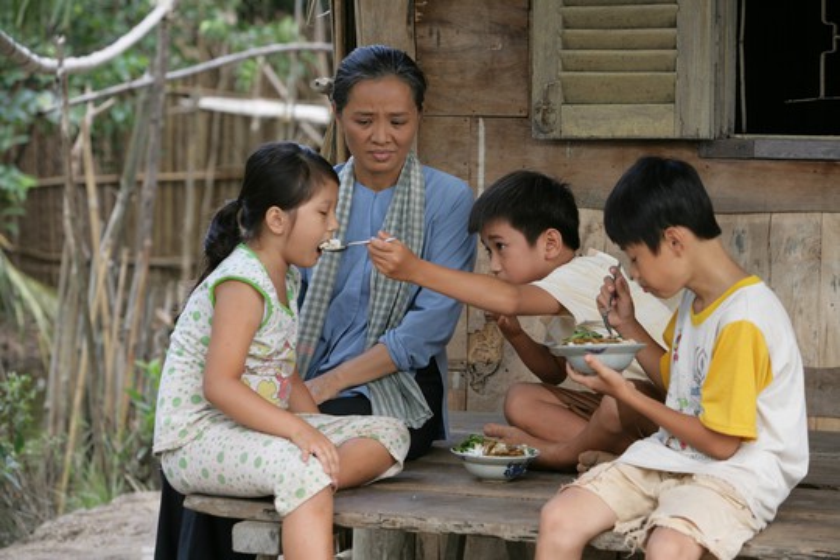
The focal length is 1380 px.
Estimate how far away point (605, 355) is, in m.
3.31
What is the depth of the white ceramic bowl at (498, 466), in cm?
370.5
